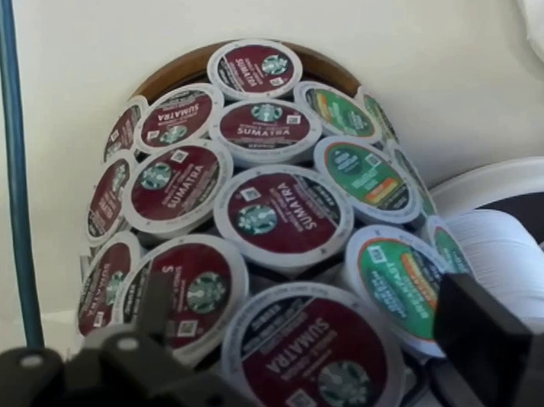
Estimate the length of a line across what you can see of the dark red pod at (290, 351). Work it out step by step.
Physical size: about 5.1 cm
Endpoints: (222, 352), (400, 351)
Apparent size = sqrt((400 - 222)^2 + (352 - 351)^2) = 178 px
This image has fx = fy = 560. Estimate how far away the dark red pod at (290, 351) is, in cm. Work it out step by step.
Depth = focal length * physical size / apparent size = 560 * 5.1 / 178 = 16.0 cm
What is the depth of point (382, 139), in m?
0.28
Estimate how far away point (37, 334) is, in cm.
28.3
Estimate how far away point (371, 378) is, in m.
0.15
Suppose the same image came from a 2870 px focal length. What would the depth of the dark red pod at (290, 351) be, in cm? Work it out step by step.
Depth = focal length * physical size / apparent size = 2870 * 5.1 / 178 = 82.2 cm
